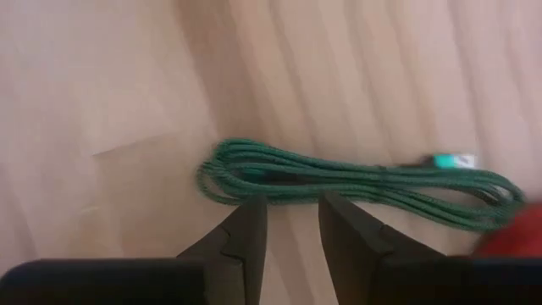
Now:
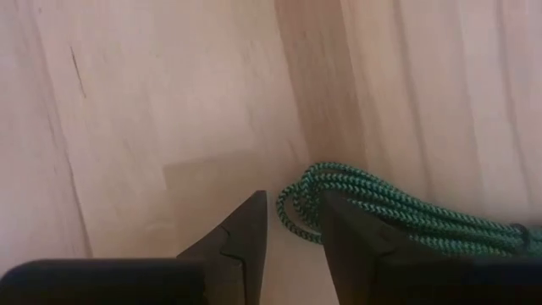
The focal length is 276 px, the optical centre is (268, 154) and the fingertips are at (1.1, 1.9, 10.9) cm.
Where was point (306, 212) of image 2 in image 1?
[220, 179]
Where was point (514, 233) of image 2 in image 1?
[376, 172]
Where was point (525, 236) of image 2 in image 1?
[384, 173]
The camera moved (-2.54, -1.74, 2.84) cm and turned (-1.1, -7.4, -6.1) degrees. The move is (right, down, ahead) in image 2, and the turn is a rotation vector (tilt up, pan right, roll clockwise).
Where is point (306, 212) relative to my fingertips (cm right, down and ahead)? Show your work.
Same point in image 1: (220, 179)
Lens distortion: small
Corrected for the turn = (220, 179) rotated by (1.1, 7.4, 6.1) degrees = (254, 170)
Shift in x = 254 - 306 = -52 px
Pixels from centre = 254 - 268 = -14 px
Depth = (focal length × move right - pixels from centre × move ahead) / shift = (276 × (-2.54) - (-14) × 2.84) / (-52) = (-701.04 - (-39.76)) / (-52) = -661.28 / (-52) = 12.7 cm
Right of the camera = (x - centre x) × depth / focal length = (306 - 268) × 12.7 / 276 = 1.7 cm
Down from the camera = (y - centre y) × depth / focal length = (212 - 154) × 12.7 / 276 = 2.7 cm
From the fingertips = (right, down, depth) - fingertips = (1.7, 2.7, 12.7) - (1.1, 1.9, 10.9) = (0.6, 0.8, 1.8) cm
Would the fingertips close on that exact spot? maybe
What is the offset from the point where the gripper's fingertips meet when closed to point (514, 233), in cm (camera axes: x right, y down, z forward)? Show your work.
Same point in image 1: (376, 172)
Lens distortion: small
Corrected for the turn = (376, 172) rotated by (1.1, 7.4, 6.1) degrees = (417, 182)
Shift in x = 417 - 514 = -97 px
Pixels from centre = 417 - 268 = 149 px
Depth = (focal length × move right - pixels from centre × move ahead) / shift = (276 × (-2.54) - 149 × 2.84) / (-97) = (-701.04 - 423.16) / (-97) = -1124.2 / (-97) = 11.6 cm
Right of the camera ≈ 10.5 cm
Down from the camera ≈ 3.3 cm
From the fingertips = (right, down, depth) - fingertips = (10.5, 3.3, 11.6) - (1.1, 1.9, 10.9) = (9.4, 1.4, 0.7) cm
Would the fingertips close on that exact spot? no
